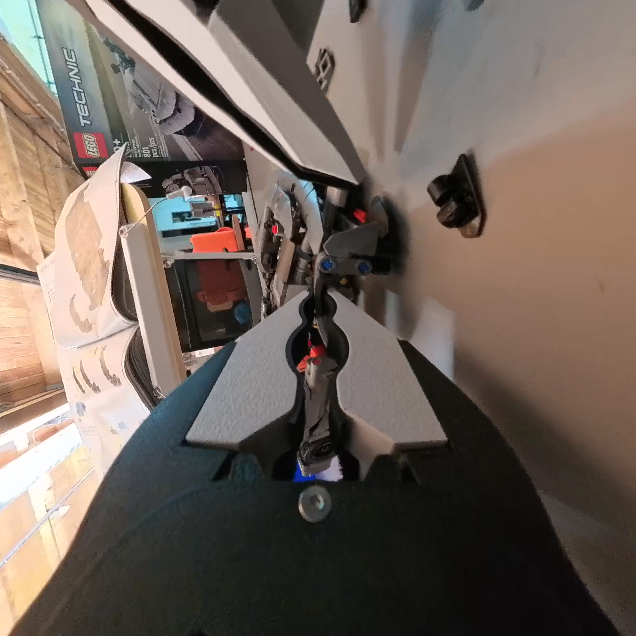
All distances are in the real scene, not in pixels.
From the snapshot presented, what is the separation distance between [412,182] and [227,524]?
0.12 m

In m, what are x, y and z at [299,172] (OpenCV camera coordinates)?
(-0.008, -0.060, 0.110)

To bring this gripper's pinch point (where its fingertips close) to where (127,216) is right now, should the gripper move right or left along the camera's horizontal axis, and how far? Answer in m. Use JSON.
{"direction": "left", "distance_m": 0.240}

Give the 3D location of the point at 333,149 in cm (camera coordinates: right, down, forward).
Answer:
(0.5, -5.8, 9.2)

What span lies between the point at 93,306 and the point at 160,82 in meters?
0.39

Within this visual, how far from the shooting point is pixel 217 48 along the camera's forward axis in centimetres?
6.5

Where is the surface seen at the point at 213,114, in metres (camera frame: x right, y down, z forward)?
(-0.042, -0.082, 0.107)

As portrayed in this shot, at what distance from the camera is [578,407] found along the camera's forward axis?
0.07 meters

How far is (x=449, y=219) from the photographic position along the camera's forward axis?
0.274 feet

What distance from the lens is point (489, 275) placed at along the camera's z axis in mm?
82

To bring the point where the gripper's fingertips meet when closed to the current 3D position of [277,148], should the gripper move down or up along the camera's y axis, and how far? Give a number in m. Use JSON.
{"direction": "up", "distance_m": 0.051}

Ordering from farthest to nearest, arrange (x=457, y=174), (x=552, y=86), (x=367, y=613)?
(x=457, y=174) > (x=552, y=86) > (x=367, y=613)

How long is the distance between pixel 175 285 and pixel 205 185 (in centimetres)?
92.6

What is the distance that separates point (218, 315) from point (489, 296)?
1507 millimetres

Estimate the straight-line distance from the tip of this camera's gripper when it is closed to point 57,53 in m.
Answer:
0.61

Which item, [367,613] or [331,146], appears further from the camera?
[331,146]

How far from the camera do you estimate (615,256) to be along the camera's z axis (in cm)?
5.5

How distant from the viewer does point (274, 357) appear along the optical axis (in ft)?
0.29

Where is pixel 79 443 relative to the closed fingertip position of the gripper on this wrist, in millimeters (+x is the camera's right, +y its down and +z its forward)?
(-2595, 1386, 2757)

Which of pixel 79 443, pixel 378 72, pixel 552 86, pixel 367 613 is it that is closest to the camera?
pixel 367 613

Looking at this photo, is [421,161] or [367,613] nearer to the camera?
[367,613]

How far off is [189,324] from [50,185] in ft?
18.45

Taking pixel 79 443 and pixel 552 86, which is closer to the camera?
pixel 552 86

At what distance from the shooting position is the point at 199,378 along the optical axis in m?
0.08

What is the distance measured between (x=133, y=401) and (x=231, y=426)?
0.33m

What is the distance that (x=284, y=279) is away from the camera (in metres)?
0.15

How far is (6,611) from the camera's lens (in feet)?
7.86
